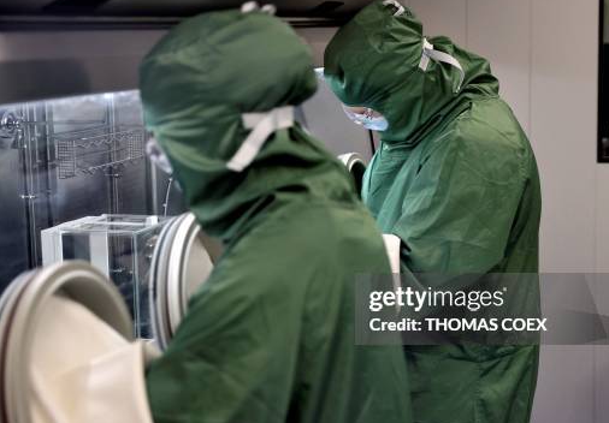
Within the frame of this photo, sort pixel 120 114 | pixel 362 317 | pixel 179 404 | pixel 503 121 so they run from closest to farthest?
1. pixel 179 404
2. pixel 362 317
3. pixel 120 114
4. pixel 503 121

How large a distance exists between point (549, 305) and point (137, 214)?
1.44 metres

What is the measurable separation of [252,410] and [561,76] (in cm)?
176

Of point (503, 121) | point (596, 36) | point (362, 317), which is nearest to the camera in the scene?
point (362, 317)

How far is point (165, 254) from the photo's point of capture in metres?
1.45

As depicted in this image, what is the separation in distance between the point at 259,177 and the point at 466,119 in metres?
0.77

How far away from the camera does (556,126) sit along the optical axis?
2.61 metres

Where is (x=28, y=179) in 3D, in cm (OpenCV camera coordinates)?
(-43, -5, 148)

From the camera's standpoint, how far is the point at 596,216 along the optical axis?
2611 millimetres

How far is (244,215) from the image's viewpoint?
1202 mm

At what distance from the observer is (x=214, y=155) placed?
3.80ft

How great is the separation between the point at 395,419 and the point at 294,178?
15.0 inches

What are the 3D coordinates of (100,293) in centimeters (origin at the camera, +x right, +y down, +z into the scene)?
(-26, 10, 118)

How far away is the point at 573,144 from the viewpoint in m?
2.60

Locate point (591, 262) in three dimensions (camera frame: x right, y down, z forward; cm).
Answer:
(80, 14, 264)

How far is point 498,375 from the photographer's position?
1.88m

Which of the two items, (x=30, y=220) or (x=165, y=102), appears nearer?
(x=165, y=102)

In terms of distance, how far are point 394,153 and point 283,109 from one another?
82cm

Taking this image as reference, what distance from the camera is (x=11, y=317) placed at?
1005mm

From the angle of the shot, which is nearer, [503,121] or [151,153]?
[151,153]

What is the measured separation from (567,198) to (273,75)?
65.4 inches

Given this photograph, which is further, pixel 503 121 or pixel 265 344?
pixel 503 121

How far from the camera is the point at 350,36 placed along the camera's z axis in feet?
5.79
